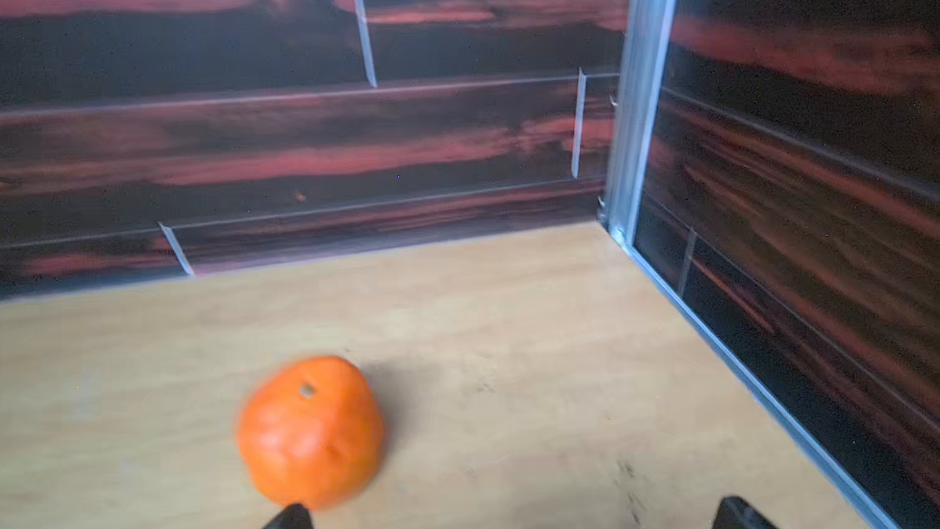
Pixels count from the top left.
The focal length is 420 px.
Operator: Fingertips to the orange, what's the distance? In cm, please. Digits only.
Robot: 15.4
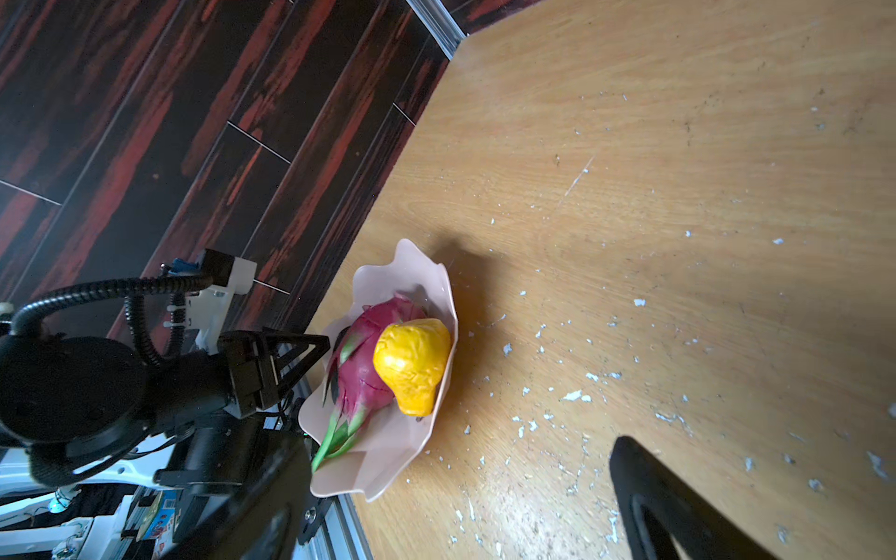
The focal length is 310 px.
Operator: Fingertips to the wrinkled yellow pear, what's the distance? In cm, please. Digits only.
Robot: 16.4
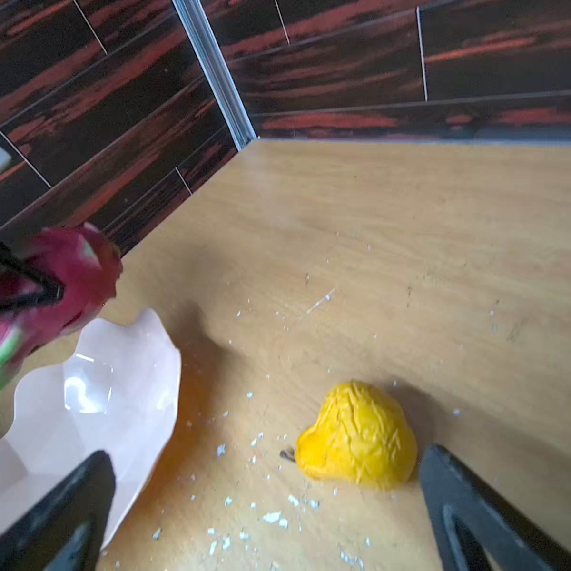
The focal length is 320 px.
Operator: Fingertips to the wrinkled yellow pear, what's the distance? In cm, please. Digits only.
Robot: 12.3
